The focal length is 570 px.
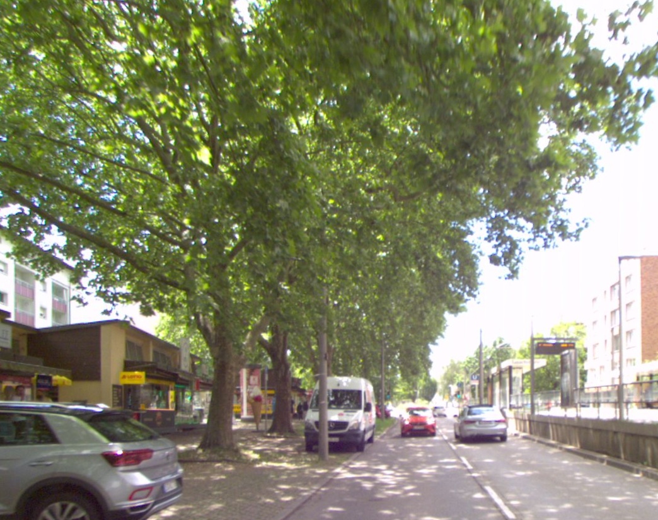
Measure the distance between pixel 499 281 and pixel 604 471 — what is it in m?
5.92

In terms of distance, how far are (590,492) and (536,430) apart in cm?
1316

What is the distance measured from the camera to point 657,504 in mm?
7583

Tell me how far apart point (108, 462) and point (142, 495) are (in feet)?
1.63

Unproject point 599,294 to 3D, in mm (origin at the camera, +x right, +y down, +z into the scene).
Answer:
(31641, 3662, 64150)

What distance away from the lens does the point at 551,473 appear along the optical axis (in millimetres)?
11711

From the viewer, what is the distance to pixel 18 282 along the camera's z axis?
2390 inches

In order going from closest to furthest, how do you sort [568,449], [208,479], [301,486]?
[301,486] < [208,479] < [568,449]

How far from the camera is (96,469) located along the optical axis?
19.0ft

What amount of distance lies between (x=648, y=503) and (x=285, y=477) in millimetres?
7858

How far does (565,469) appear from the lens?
40.1ft

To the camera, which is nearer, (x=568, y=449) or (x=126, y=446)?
(x=126, y=446)

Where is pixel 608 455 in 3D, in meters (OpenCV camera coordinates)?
(6.91, 4.66, 12.67)

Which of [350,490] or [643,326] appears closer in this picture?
[350,490]

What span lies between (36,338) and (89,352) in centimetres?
159

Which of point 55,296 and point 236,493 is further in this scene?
point 55,296

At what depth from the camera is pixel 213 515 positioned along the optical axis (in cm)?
855

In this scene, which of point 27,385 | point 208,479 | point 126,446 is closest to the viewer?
point 126,446

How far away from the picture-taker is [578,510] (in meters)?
7.55

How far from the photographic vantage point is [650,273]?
2023 inches

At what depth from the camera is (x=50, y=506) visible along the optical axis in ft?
19.3

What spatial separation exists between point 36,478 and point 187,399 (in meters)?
21.9

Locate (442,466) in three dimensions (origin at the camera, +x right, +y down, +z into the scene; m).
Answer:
(3.01, 5.38, 14.27)
